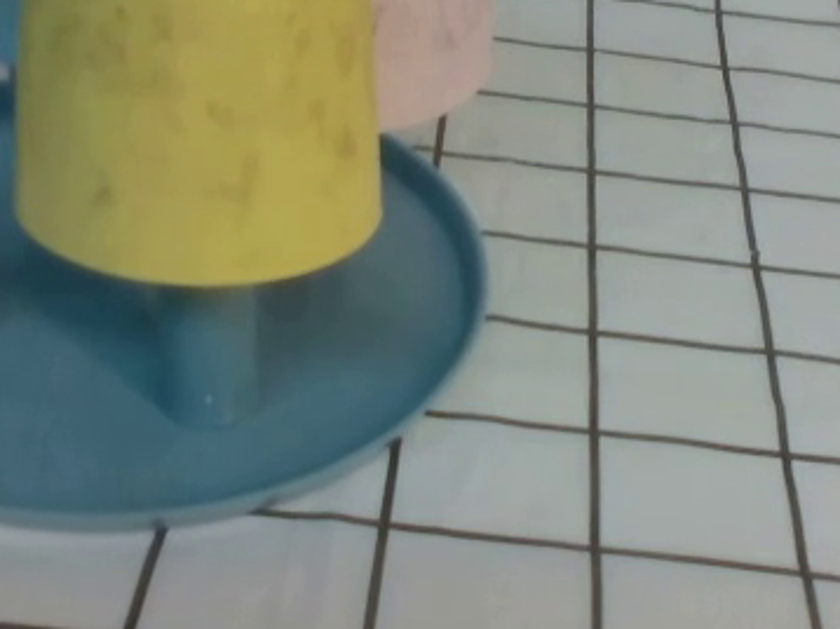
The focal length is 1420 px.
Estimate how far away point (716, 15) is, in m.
0.528
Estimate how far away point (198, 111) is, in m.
0.262
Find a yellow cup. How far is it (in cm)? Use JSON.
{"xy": [198, 120], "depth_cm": 26.3}
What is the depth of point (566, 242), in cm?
41.2
